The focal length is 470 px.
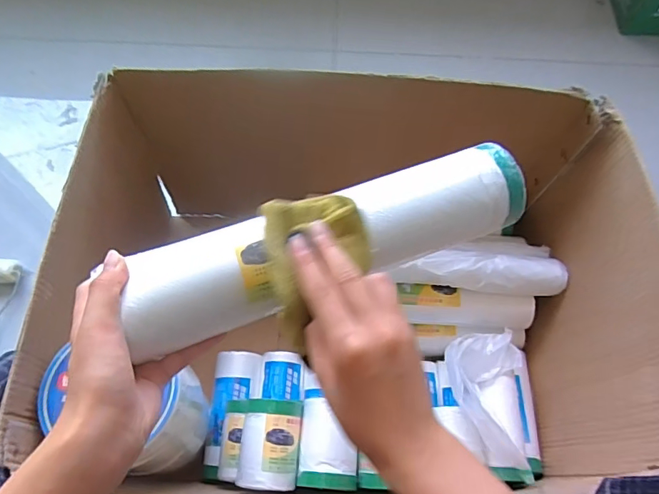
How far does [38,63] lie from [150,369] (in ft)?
3.11

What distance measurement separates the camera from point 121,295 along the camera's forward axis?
29.6cm

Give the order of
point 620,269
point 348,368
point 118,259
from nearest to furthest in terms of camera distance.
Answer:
1. point 348,368
2. point 118,259
3. point 620,269

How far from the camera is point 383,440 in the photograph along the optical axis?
265 mm

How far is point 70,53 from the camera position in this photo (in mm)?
978

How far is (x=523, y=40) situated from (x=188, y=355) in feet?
3.62

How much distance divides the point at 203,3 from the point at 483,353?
1.10 metres

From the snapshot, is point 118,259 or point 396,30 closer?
point 118,259

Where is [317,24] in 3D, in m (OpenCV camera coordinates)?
(-0.029, -0.519, 1.103)

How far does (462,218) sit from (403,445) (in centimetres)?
17.3

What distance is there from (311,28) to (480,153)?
2.817 ft

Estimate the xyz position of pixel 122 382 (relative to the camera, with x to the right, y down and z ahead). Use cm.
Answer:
(-12.0, 7.8, 27.0)

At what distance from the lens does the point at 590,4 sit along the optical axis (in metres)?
1.15

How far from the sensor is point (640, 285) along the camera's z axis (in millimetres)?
507

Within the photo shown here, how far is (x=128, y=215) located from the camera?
62.8 cm

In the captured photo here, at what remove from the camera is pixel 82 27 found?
1221mm

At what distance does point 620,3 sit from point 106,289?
1271mm

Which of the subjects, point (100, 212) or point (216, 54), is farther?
point (216, 54)

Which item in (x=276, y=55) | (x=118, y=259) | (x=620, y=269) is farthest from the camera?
(x=276, y=55)

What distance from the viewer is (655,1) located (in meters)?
1.02

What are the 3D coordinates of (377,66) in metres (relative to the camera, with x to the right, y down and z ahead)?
(0.102, -0.387, 1.020)

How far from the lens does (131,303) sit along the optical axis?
0.971ft

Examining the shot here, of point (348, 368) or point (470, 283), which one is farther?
point (470, 283)
